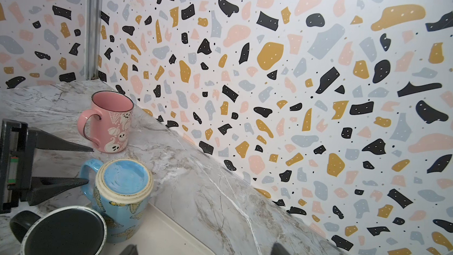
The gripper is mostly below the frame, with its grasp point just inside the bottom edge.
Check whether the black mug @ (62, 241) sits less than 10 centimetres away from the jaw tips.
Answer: No.
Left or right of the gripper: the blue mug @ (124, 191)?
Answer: I'd say left.
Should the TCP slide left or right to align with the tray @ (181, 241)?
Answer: I'd say left.
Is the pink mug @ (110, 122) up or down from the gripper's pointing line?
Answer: Move the gripper down.
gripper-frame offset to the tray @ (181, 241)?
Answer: The gripper should go 4.2 centimetres left, 22.9 centimetres down and 18.5 centimetres forward.
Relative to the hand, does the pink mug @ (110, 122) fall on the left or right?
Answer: Left, that's it.
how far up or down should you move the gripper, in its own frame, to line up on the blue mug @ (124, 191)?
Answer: Shift 8.1 centimetres down.
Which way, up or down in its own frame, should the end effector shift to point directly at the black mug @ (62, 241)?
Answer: The gripper should go down.
